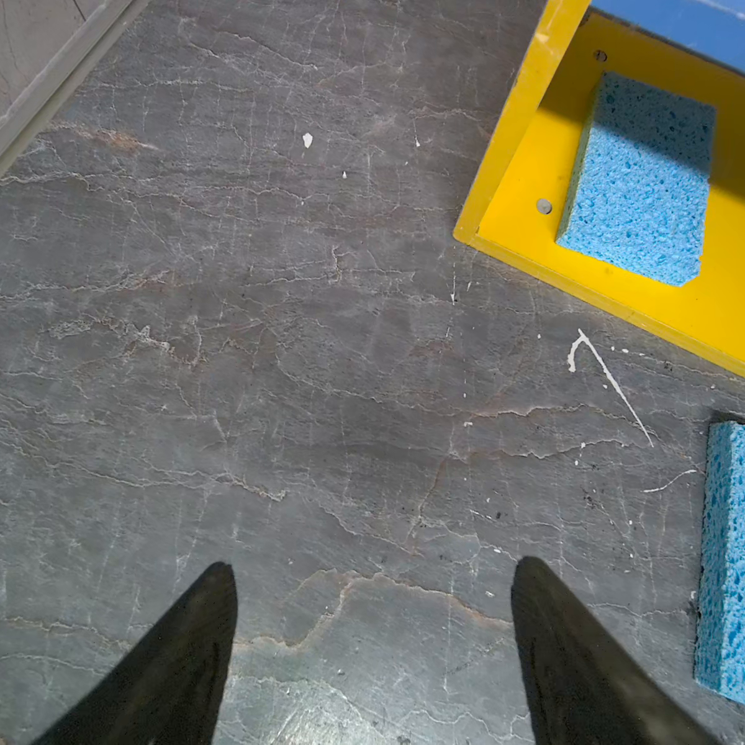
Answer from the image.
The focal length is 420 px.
Operator: What would you say the width of the blue sponge at <635, 208> is?
Options: 55 mm | 79 mm
Robot: 79 mm
Operator: depth of the white scratch at <582, 339>
Options: 242 mm | 51 mm | 112 mm | 525 mm
Robot: 242 mm
Operator: Judging from the image, how far is the blue sponge at <635, 208> from the white scratch at <582, 339>?
Options: 182 mm | 284 mm | 76 mm | 117 mm
Robot: 76 mm
Operator: what is distance of the blue sponge at <635, 208> to the camera
Options: 454 mm | 238 mm
Robot: 238 mm
